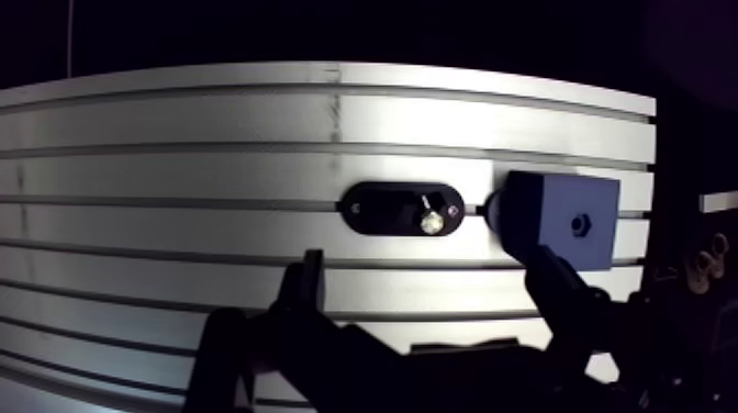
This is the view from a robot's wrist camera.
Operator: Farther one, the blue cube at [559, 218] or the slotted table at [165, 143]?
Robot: The slotted table
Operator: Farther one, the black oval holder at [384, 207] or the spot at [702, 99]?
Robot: The spot at [702, 99]
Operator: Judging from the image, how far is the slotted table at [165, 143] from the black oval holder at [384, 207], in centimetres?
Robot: About 20.5 centimetres
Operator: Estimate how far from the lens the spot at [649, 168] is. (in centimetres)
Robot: About 36.5 centimetres
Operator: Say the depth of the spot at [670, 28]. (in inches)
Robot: About 29.2 inches
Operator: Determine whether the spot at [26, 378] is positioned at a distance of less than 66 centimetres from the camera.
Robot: Yes
